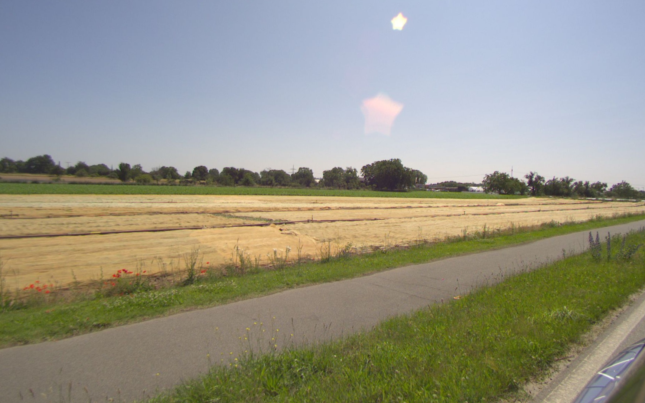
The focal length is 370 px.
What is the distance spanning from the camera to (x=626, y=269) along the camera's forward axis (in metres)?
6.92

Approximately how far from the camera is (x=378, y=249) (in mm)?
11240

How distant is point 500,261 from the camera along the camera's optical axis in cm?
1025

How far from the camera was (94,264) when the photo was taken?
937cm

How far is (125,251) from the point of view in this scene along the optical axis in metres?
11.0

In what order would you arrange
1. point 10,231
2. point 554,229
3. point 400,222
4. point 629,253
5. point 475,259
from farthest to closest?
point 400,222 → point 554,229 → point 10,231 → point 475,259 → point 629,253

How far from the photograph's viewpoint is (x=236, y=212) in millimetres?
27326

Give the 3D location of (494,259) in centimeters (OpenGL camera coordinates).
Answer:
(478, -156, -1040)

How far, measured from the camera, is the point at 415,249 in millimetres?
12017

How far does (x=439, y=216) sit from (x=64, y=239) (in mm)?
24482

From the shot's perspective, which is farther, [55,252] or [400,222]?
[400,222]

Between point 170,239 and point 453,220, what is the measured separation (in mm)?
18718

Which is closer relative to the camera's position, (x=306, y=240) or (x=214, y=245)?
(x=214, y=245)

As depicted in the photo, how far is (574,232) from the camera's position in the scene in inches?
716

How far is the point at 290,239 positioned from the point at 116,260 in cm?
593

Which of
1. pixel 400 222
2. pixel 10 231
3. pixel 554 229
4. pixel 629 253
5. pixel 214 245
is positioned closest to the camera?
pixel 629 253

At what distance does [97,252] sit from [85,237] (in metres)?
3.67

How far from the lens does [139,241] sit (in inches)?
503

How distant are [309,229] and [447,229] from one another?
7.12 metres

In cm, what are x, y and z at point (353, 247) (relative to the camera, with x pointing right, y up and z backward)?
(105, -152, -1274)

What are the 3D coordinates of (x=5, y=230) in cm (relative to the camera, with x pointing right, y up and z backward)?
(-1300, -114, -1484)

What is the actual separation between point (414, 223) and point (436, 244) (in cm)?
947

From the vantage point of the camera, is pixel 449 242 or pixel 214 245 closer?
pixel 214 245
